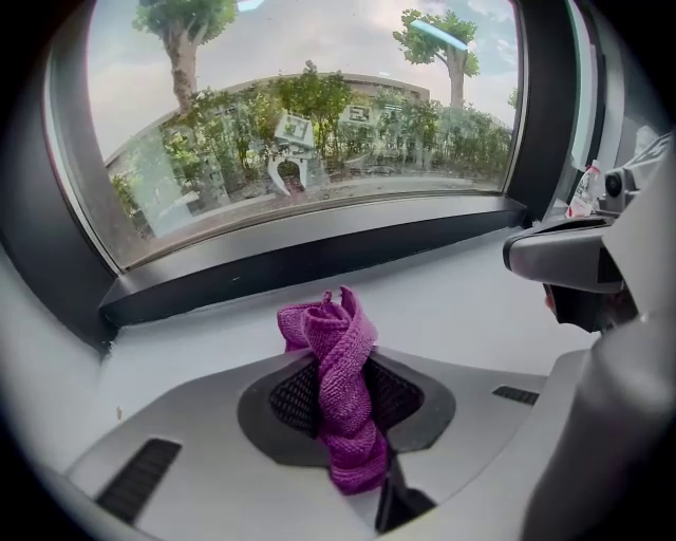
Which one is closer up, the cloth at pixel column 340, row 394 or the dark bar at pixel column 316, row 264?
the cloth
I wonder if the point at column 391, row 333 is further away from the camera than the point at column 442, row 213.
no
What is the depth value of the point at column 244, row 155? Report lengths in centimeters. Roughly is fine.
15cm
What depth does the camera see the point at column 244, row 255 at? Report lengths in centimeters. Roughly is fine.
14cm
Please verify whether the lens is less than 9.9cm from the point at column 292, row 193.
no
The dark bar at pixel column 316, row 264 to the cloth at pixel column 340, row 394, how far? Report lengths in centimeters. Roughly is fine.
12cm
What's the distance to the point at column 362, row 149 from the camera position? Report lengths in centimeters. Roughly is fine.
19cm
how far away is the point at column 321, row 349 from the camera in this shot
Report lengths in centimeters. Roughly is fine.
9cm
